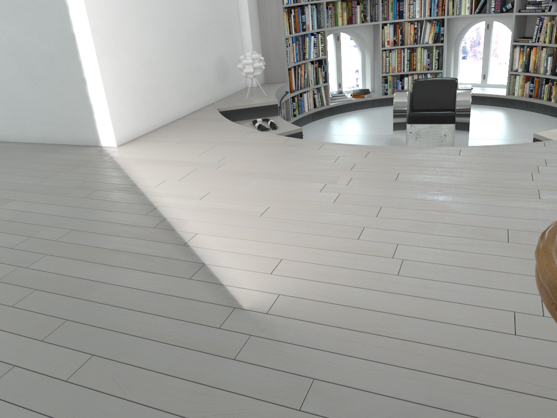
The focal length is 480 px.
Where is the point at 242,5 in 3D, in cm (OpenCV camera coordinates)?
(-45, -236, 602)

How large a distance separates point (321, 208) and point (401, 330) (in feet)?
3.56

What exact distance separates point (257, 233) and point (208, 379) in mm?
1005

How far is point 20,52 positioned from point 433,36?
578 cm

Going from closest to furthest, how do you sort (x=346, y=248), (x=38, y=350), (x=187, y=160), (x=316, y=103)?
(x=38, y=350)
(x=346, y=248)
(x=187, y=160)
(x=316, y=103)

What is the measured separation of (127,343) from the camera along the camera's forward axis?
1.76 metres

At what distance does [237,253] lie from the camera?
2297 mm

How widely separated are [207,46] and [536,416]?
4.97 meters

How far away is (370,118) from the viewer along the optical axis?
277 inches

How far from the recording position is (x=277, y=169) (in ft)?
11.0

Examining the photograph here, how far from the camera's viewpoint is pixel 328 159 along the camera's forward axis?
135 inches

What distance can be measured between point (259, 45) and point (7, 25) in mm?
3063

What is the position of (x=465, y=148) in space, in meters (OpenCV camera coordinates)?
(1.32, -0.32, 3.39)

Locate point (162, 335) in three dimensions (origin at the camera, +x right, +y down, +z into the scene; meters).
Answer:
(-0.43, 0.52, 1.78)

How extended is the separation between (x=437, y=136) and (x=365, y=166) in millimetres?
2528

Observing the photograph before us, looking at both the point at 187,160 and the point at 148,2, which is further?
the point at 148,2

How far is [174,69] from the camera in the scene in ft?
16.2

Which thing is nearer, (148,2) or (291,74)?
(148,2)

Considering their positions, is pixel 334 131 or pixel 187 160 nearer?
pixel 187 160

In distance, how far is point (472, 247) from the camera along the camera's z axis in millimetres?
2159

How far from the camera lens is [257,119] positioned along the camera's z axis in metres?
5.31

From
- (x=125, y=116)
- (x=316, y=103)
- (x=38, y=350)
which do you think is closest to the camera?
(x=38, y=350)

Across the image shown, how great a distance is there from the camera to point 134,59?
4373 millimetres
